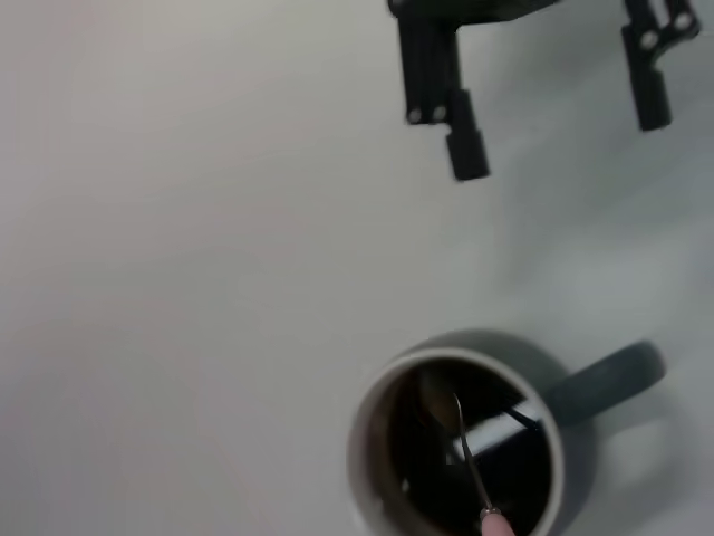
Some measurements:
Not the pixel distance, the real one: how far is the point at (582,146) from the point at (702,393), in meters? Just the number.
0.118

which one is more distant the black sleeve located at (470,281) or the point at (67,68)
black sleeve not found

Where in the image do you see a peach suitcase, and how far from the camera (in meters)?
not in frame

